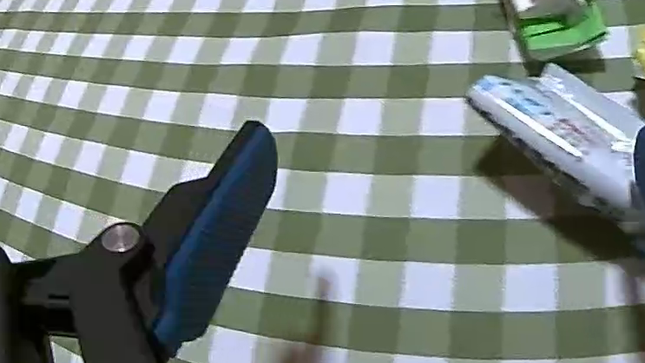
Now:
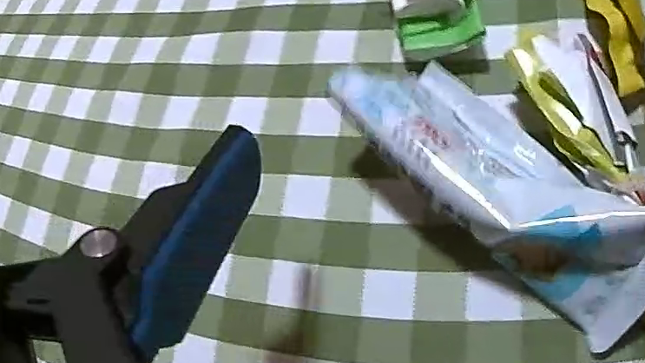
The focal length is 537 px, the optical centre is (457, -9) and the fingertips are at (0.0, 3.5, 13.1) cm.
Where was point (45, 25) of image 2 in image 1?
[112, 24]
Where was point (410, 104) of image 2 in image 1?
[545, 103]
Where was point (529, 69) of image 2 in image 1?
out of view
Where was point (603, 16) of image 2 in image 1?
out of view
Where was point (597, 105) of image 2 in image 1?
out of view
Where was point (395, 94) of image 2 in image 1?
[528, 93]
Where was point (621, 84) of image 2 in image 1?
out of view
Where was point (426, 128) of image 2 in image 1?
[569, 125]
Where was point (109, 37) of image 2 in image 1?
[191, 37]
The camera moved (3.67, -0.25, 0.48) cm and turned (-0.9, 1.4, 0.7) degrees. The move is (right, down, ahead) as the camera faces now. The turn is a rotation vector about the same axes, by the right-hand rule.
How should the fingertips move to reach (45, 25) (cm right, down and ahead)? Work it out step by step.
Same point in image 1: (112, 24)
Lens distortion: too large to triangulate
Estimated depth ≈ 21.7 cm
Right of the camera ≈ -21.3 cm
Down from the camera ≈ 1.7 cm
Offset = (right, down, depth) - fingertips = (-21.3, 1.7, 21.7) - (0.0, 3.5, 13.1) = (-21.3, -1.8, 8.6) cm
Would closing now pinch that exact spot? no
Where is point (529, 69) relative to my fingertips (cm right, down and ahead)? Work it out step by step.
Same point in image 1: out of view, so can't triangulate
Estimated depth ≈ 15.1 cm
Right of the camera = (x - centre x) × depth / focal length = (529 - 457) × 15.1 / 537 = 2.0 cm
Down from the camera = (y - centre y) × depth / focal length = (69 - (-9)) × 15.1 / 537 = 2.2 cm
Offset = (right, down, depth) - fingertips = (2.0, 2.2, 15.1) - (0.0, 3.5, 13.1) = (2.0, -1.3, 2.0) cm
Would closing now pinch that exact spot? no
